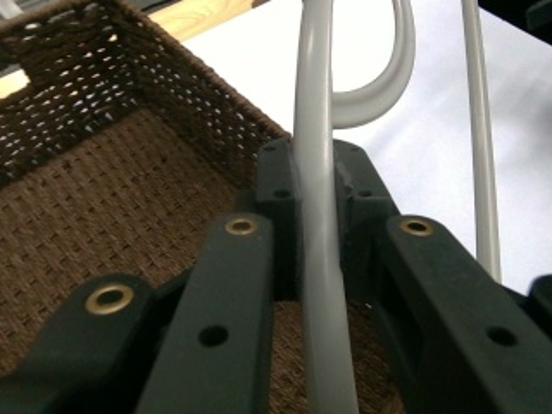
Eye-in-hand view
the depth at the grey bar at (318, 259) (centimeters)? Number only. 9.1
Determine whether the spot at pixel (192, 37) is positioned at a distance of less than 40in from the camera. yes
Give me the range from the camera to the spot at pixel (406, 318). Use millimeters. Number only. 79
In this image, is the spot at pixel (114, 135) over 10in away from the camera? yes
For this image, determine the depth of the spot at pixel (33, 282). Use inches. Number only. 11.7
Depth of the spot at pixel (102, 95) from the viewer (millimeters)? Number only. 371
